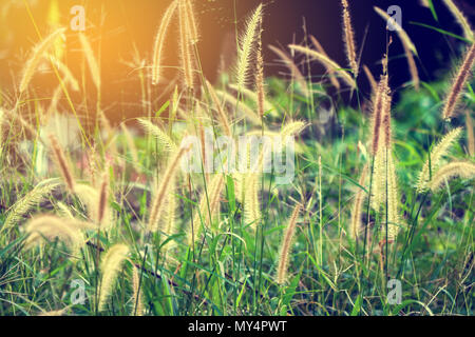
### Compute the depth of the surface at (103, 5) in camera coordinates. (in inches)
I'd estimate 37.8 inches.

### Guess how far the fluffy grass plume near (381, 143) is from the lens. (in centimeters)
67.4 centimeters or so.

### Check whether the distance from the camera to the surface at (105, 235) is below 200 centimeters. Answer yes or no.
yes

